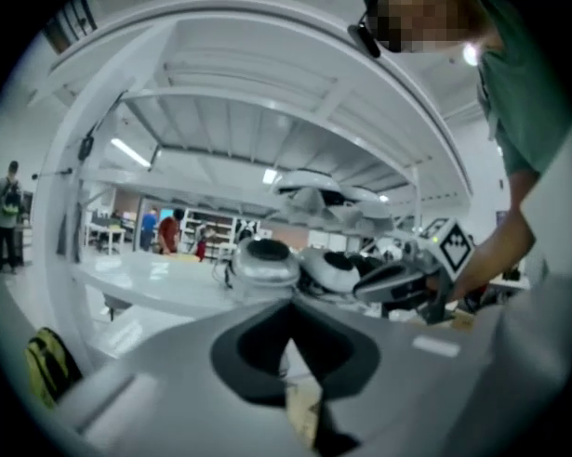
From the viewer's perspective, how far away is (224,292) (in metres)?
0.533

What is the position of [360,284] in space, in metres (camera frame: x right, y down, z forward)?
(0.124, 0.094, 0.207)

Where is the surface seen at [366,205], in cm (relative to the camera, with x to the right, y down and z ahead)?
(34.6, -9.9, 54.3)

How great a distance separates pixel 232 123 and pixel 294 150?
1.314ft

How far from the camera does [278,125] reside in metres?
0.610

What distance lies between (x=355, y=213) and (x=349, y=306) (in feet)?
1.419

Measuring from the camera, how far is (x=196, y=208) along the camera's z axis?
2.945 feet

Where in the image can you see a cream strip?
[302,411]

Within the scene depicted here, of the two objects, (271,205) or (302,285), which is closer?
(271,205)

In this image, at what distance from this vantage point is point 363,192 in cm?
68.3

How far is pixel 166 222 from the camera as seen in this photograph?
6.205 ft

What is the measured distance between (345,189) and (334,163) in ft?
0.897

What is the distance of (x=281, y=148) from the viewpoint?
2.656 feet

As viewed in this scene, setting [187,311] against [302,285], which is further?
[302,285]

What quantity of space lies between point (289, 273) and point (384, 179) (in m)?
0.995

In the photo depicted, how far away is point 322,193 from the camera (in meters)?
0.506

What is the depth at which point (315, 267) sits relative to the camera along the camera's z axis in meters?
0.676

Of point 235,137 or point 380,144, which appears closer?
point 235,137
